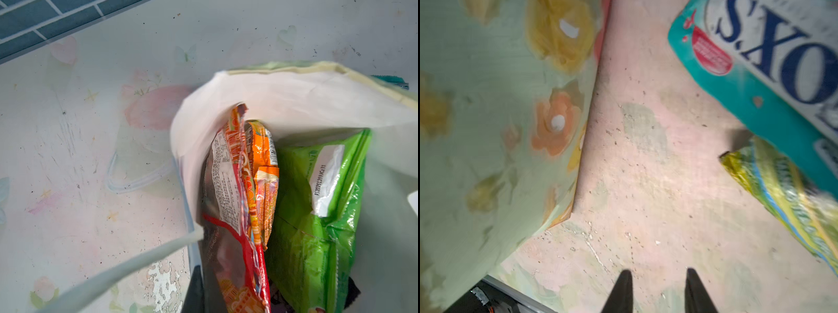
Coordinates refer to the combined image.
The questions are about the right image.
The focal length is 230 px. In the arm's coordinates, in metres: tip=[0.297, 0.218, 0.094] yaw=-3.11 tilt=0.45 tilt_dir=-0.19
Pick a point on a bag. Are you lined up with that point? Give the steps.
Bag: at (449, 81)
Going straight down, the gripper lands at: (701, 187)
Offset right in the image ≈ -0.076 m
Offset up in the image ≈ 0.073 m
Image right, in the arm's axes = (cos(yaw), sin(yaw)) = (cos(-3.11), sin(-3.11)) = (-1.000, -0.032)
Image up, in the arm's axes = (-sin(yaw), cos(yaw)) = (0.032, -1.000)
Move = offset right * image right + offset up * image up = -0.076 * (-1.000, -0.032) + 0.073 * (0.032, -1.000) = (0.078, -0.071) m
Target = tip + move = (0.297, 0.218) + (0.078, -0.071) = (0.375, 0.147) m
Distance to move = sqrt(0.078^2 + (-0.071)^2) = 0.105 m
Lined up (within 0.02 m)? 0.105 >= 0.02, so no
